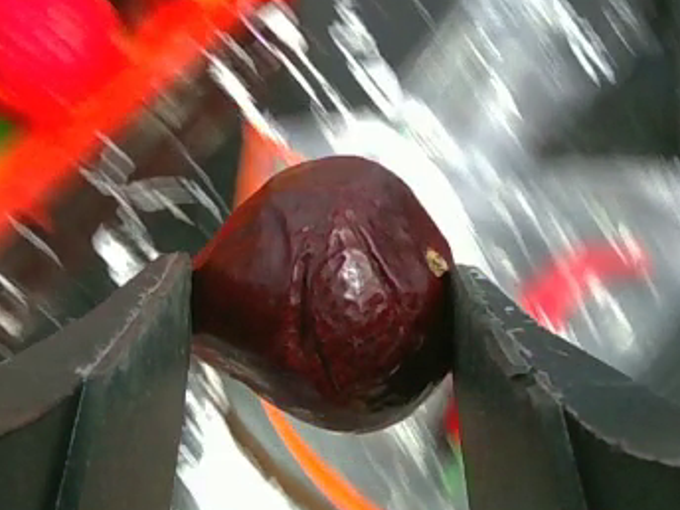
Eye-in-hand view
Q1. Is point x=36, y=125 more than 20 in from where the picture was taken? (Y/N)
A1. N

Q2. How far is point x=111, y=212 from where the picture was taken in inches? Tell me briefly.
A2. Close to 14 in.

Q3. Depth to point x=607, y=125, please. In inches, please. Answer in a sentence.
A3. It's about 14 in away.

Q4. Find the distance between point x=115, y=416 and point x=607, y=125. In inches, please. Tell me briefly.
A4. Estimated: 12 in.

Q5. Tell me the distance from the viewpoint to point x=208, y=220. In inches, please. Tell me briefly.
A5. 15 in, roughly.

